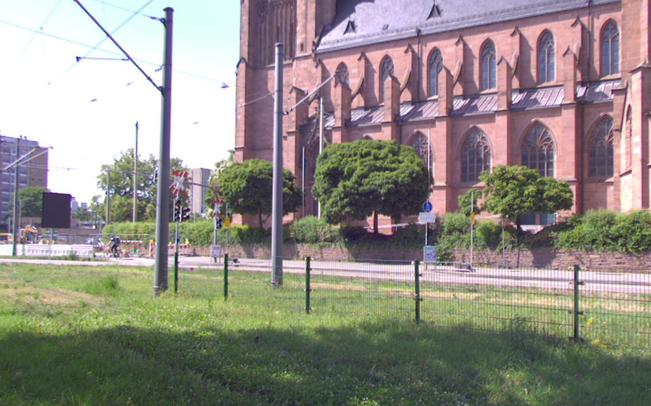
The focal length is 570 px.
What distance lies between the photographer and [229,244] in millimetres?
47154

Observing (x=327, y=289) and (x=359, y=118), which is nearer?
(x=327, y=289)

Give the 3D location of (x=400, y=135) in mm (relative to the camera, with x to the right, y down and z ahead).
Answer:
(6690, -5752, 50218)

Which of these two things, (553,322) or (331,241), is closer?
(553,322)

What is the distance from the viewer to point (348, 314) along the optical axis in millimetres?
10575

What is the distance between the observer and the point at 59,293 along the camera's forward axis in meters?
16.3

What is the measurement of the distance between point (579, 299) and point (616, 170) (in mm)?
26875

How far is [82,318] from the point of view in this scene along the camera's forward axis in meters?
10.2

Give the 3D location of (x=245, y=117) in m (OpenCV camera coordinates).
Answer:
(-8.82, -9.25, 64.87)

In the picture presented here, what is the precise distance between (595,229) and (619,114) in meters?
13.7

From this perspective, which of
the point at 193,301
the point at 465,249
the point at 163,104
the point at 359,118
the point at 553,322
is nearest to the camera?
the point at 553,322

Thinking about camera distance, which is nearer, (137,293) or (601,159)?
(137,293)

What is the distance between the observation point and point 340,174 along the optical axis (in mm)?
36964

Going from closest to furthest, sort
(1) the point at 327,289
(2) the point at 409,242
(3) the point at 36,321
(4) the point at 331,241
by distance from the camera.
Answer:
(3) the point at 36,321 → (1) the point at 327,289 → (2) the point at 409,242 → (4) the point at 331,241

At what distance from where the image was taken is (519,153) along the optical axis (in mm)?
44974

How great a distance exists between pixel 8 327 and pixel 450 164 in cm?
4186

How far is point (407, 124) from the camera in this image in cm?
4985

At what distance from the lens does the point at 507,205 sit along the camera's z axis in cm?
2949

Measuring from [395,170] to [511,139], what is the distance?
14360 millimetres

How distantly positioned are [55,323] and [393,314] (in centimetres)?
593

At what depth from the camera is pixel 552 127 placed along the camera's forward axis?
143ft

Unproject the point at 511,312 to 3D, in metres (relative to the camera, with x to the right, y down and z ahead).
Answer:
(3.83, 2.20, 11.49)

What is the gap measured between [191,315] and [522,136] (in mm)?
39538
